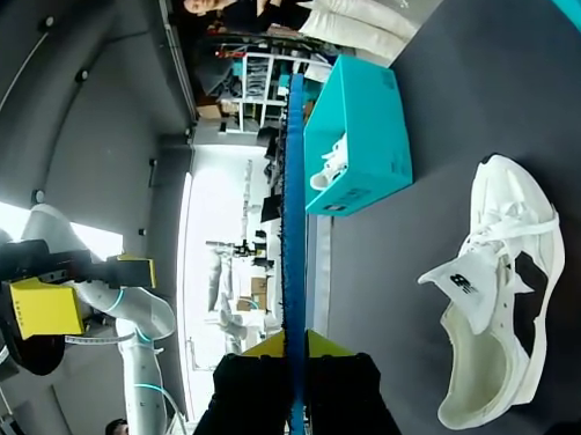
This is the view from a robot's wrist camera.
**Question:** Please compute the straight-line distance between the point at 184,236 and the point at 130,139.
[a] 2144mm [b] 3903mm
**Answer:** a

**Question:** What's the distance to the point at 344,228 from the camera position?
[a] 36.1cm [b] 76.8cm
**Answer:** b

